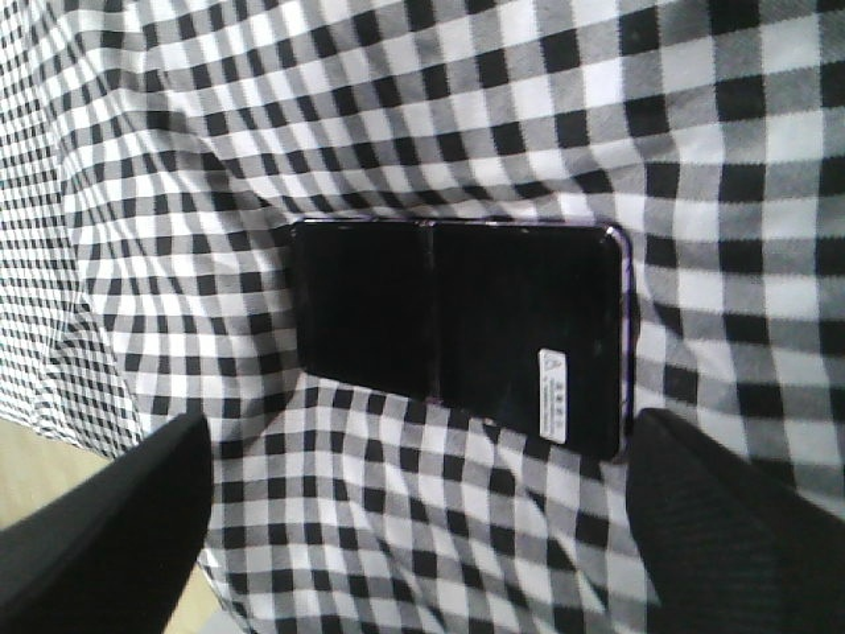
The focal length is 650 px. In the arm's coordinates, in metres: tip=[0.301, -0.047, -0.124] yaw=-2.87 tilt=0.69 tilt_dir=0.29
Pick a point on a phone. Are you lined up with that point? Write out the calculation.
Phone: pixel (464, 332)
Where the gripper would land, going straight down: (646, 304)
Gap right in the image ≈ -0.068 m
Gap up in the image ≈ -0.033 m
Image right, in the arm's axes = (cos(yaw), sin(yaw)) = (cos(-2.87), sin(-2.87)) = (-0.963, -0.268)
Image up, in the arm's axes = (-sin(yaw), cos(yaw)) = (0.268, -0.963)
Move = gap right * image right + gap up * image up = -0.068 * (-0.963, -0.268) + (-0.033) * (0.268, -0.963) = (0.057, 0.050) m
Target = tip + move = (0.301, -0.047) + (0.057, 0.050) = (0.358, 0.003) m
Length of the move = sqrt(0.057^2 + 0.050^2) = 0.076 m
Lined up (within 0.02 m)? 0.076 >= 0.02, so no
